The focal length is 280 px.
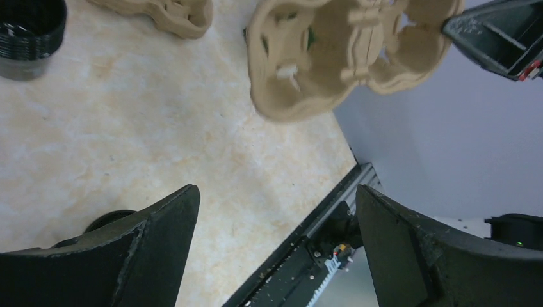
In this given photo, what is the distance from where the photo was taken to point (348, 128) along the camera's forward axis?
88.6 centimetres

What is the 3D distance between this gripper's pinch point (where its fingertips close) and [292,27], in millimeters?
128

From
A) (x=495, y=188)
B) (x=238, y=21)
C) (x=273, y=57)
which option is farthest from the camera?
(x=495, y=188)

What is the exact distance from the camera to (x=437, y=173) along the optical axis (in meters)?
0.81

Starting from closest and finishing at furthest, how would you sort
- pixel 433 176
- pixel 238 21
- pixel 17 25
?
pixel 17 25, pixel 238 21, pixel 433 176

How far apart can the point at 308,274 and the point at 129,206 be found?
41.4 centimetres

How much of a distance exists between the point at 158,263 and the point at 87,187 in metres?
0.38

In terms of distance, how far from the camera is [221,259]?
506 millimetres

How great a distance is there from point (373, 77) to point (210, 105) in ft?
1.27

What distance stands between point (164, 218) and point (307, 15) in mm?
178

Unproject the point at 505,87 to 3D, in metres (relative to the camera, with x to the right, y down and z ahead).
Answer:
(0.522, -0.151, 0.623)

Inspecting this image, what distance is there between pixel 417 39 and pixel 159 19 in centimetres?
41.1

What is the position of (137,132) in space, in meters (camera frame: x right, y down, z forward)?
(-0.230, -0.036, 0.458)

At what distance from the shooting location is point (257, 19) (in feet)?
0.60

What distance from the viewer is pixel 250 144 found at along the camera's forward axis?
61.0cm

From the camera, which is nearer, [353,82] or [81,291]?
[81,291]

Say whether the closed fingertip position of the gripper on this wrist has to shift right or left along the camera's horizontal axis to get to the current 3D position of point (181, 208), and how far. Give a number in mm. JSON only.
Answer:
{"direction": "left", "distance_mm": 41}

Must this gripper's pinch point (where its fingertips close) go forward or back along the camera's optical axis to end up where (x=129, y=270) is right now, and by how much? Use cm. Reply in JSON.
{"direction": "back", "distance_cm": 7.1}

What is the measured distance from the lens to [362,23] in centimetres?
20.3

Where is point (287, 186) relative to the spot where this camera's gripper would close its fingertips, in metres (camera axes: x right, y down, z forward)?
(0.026, 0.058, 0.506)

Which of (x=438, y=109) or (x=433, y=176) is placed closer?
(x=438, y=109)

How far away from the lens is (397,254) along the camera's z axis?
0.10 meters

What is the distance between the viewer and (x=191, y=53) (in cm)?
56.0

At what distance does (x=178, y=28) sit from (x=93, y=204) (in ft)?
1.06

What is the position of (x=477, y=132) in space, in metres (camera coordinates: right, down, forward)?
(0.512, -0.055, 0.696)

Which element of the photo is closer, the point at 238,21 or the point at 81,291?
the point at 81,291

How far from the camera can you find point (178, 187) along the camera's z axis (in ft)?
1.59
